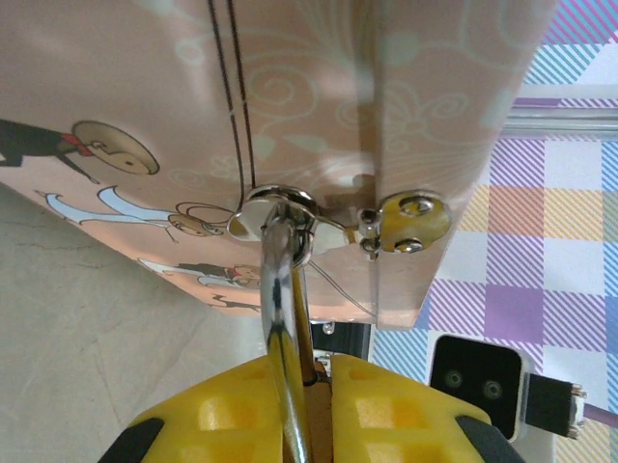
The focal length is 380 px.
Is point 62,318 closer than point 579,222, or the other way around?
point 62,318

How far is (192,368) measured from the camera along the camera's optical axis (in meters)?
0.18

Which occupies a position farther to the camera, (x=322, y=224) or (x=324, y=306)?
(x=324, y=306)

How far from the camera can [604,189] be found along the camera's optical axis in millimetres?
628

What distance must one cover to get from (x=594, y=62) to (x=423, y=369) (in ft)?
1.72

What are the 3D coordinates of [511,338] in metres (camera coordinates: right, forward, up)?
(0.337, 0.609, -0.171)

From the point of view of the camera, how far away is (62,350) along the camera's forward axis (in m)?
0.11

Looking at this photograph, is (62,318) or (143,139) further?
(62,318)

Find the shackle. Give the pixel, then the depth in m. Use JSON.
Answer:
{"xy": [277, 289], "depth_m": 0.062}

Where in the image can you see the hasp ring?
[275, 207]

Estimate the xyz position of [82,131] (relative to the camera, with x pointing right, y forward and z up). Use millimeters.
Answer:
(-37, 63, 17)

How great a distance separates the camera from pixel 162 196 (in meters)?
0.08

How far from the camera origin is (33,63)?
5.1 cm

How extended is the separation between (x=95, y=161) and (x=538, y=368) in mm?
700

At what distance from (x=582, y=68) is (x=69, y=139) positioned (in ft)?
2.28

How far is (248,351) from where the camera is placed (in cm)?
25.8

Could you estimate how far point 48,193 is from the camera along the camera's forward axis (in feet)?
0.27

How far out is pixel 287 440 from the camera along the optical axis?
60mm

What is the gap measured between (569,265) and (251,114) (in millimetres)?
717
